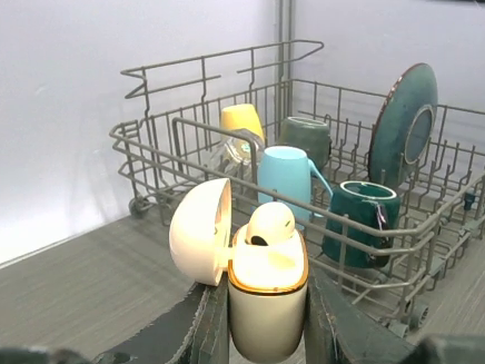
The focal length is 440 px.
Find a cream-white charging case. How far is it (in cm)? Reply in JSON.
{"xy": [268, 276], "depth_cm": 11.7}
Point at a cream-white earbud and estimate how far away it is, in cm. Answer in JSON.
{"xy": [270, 226], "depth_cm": 13.4}
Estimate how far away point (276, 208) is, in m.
0.140
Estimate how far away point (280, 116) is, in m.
0.968
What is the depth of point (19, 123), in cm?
59.8
